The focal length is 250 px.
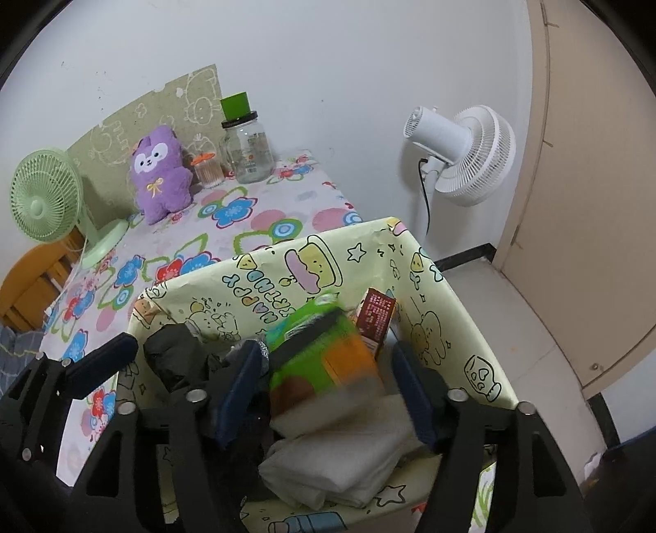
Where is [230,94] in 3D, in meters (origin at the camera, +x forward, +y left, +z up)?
(0.427, 0.218, 0.425)

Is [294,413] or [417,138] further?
[417,138]

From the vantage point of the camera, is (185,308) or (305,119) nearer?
(185,308)

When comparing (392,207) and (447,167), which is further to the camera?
(392,207)

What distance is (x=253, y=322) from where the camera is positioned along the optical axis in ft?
0.611

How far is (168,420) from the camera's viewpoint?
0.061m

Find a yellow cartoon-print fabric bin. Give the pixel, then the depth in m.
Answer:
[451,304], 0.112 m

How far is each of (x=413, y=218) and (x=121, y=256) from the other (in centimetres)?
87.2

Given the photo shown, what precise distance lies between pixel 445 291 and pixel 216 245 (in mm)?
316

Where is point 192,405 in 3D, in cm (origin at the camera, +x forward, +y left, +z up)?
(6.6, 4.3, -4.0)

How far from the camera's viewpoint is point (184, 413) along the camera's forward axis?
0.203 ft

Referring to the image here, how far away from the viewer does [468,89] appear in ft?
1.689

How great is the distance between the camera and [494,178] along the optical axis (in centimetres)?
42.3

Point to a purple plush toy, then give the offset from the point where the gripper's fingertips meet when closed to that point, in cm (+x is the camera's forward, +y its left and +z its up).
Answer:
(162,172), offset (27.4, 33.6, 25.8)

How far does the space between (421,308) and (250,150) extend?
0.430 metres

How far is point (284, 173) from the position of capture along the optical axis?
472 mm

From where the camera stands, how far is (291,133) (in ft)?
1.774

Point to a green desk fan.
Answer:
(45,201)

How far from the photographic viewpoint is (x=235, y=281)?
159 mm

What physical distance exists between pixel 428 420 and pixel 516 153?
1.110 m

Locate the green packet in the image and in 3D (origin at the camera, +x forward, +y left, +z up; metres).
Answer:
(320, 353), at (0.112, 0.003, -0.033)

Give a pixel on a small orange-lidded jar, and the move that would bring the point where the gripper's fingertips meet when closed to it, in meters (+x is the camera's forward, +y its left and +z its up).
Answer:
[207,168], offset (0.336, 0.257, 0.279)

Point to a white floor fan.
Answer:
[463,156]
